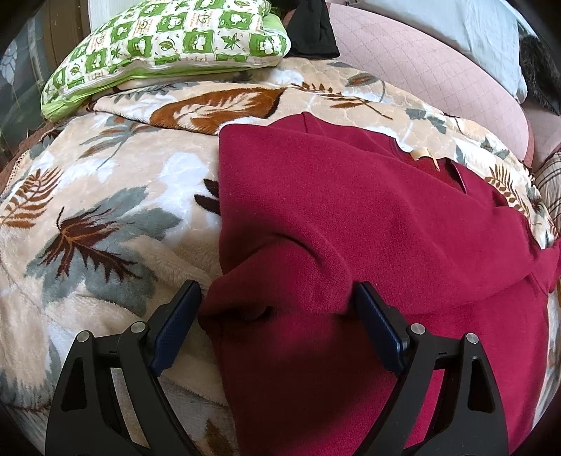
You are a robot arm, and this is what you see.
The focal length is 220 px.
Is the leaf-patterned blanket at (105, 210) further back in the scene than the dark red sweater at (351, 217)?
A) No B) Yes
B
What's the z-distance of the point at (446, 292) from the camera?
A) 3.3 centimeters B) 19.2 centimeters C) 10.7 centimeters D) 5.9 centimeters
C
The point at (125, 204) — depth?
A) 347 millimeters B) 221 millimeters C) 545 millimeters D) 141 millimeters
D
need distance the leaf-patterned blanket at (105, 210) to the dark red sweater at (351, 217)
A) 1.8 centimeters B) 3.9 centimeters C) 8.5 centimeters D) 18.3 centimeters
D
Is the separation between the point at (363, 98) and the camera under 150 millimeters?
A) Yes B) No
B
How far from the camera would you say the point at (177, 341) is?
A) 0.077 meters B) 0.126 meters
A
